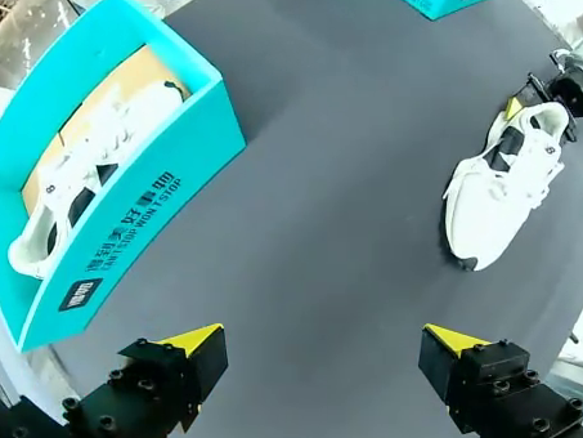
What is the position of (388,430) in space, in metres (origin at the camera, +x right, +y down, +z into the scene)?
(0.127, 0.302, 0.282)

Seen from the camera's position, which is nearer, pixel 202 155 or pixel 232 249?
pixel 202 155

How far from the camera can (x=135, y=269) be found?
1.009 feet

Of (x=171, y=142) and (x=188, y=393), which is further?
(x=171, y=142)

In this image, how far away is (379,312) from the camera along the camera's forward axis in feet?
0.99

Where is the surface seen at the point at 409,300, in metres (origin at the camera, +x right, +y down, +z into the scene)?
(0.145, 0.102, 0.304)

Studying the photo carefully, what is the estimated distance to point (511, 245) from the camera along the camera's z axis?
311 millimetres

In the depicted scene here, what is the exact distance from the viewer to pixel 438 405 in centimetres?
28.5

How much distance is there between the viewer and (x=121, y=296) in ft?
0.99

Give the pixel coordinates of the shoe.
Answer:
[506, 180]

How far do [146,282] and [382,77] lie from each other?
0.42m

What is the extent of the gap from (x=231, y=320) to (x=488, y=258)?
313 millimetres

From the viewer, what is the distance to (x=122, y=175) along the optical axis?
17.9 centimetres

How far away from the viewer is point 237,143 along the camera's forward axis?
0.30 metres

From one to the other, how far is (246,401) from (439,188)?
376 millimetres

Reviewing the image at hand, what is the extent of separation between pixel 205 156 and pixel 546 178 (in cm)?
40.1

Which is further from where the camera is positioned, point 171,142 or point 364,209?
point 364,209

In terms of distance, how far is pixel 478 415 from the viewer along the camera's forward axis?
0.154ft
